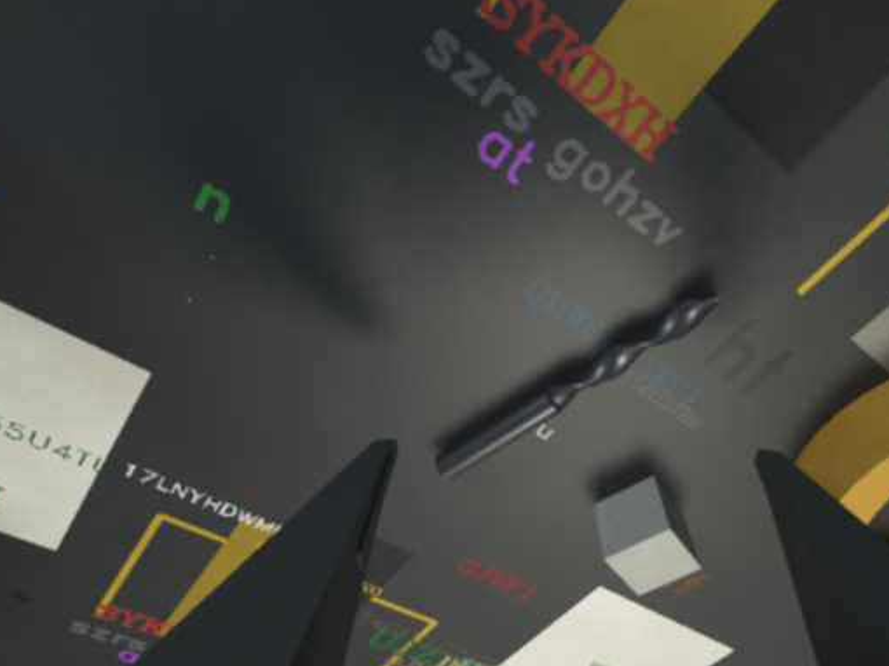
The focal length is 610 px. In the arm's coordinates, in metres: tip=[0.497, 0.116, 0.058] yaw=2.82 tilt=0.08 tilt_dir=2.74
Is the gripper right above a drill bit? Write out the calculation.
Drill bit: pixel (563, 393)
Going straight down, the gripper lands at: (566, 389)
Error right in the picture ≈ -0.001 m
Error up in the picture ≈ -0.001 m
Picture right, in the arm's axes = (cos(yaw), sin(yaw)) = (cos(2.82), sin(2.82)) = (-0.949, 0.316)
Picture up, in the arm's axes = (-sin(yaw), cos(yaw)) = (-0.316, -0.949)
Move = error right * picture right + error up * picture up = -0.001 * (-0.949, 0.316) + (-0.001) * (-0.316, -0.949) = (0.001, 0.001) m
New position = tip + move = (0.497, 0.116) + (0.001, 0.001) = (0.498, 0.117) m
Distance to move = sqrt(0.001^2 + 0.001^2) = 0.001 m
Lined up (within 0.02 m)? 0.001 < 0.02, so yes
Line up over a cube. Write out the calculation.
Cube: pixel (645, 536)
Going straight down, the gripper lands at: (566, 389)
Error right in the picture ≈ 0.026 m
Error up in the picture ≈ -0.045 m
Picture right, in the arm's axes = (cos(yaw), sin(yaw)) = (cos(2.82), sin(2.82)) = (-0.949, 0.316)
Picture up, in the arm's axes = (-sin(yaw), cos(yaw)) = (-0.316, -0.949)
Move = error right * picture right + error up * picture up = 0.026 * (-0.949, 0.316) + (-0.045) * (-0.316, -0.949) = (-0.010, 0.051) m
New position = tip + move = (0.497, 0.116) + (-0.010, 0.051) = (0.487, 0.167) m
Distance to move = sqrt((-0.010)^2 + 0.051^2) = 0.052 m
Lined up to begin with (within 0.02 m)? 0.052 >= 0.02, so no
